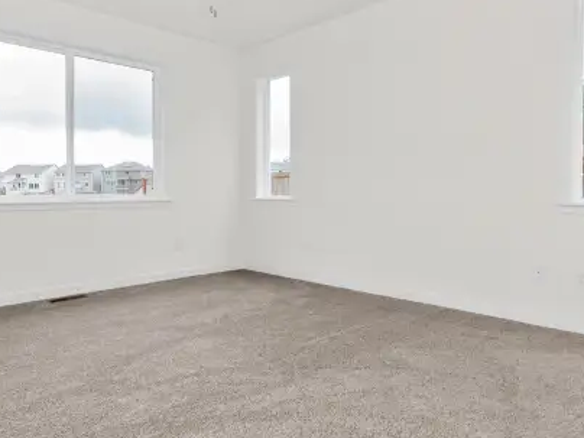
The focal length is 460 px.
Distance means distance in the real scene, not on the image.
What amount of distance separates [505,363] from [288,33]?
3838 millimetres

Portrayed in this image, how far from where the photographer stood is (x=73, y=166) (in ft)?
14.2

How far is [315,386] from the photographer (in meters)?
2.25

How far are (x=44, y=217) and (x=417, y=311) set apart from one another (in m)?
3.25

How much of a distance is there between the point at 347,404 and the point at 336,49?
11.2ft

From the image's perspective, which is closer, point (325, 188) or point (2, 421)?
point (2, 421)

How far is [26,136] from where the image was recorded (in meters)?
4.07

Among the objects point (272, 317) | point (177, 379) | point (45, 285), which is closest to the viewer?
point (177, 379)

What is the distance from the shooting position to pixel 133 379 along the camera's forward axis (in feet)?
7.76

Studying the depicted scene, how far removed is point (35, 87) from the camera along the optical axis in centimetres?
410

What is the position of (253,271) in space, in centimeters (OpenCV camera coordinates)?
(-44, 59, 542)

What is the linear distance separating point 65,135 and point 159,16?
1.45 metres

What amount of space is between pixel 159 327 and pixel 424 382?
1.83 metres

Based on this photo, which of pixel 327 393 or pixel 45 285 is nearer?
pixel 327 393

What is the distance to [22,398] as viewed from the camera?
2.16 m

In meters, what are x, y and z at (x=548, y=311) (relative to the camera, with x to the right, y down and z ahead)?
(1.76, 0.63, 3.17)

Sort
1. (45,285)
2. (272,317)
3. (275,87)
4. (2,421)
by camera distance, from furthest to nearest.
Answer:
(275,87) > (45,285) > (272,317) > (2,421)

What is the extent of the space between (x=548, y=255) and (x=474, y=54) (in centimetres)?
157

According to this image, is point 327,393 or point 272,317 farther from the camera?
point 272,317

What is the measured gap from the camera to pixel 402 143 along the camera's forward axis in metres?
3.95

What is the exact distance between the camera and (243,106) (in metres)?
5.47

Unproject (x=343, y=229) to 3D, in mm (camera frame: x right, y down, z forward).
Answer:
(502, 91, 4496)

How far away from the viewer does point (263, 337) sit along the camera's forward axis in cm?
302
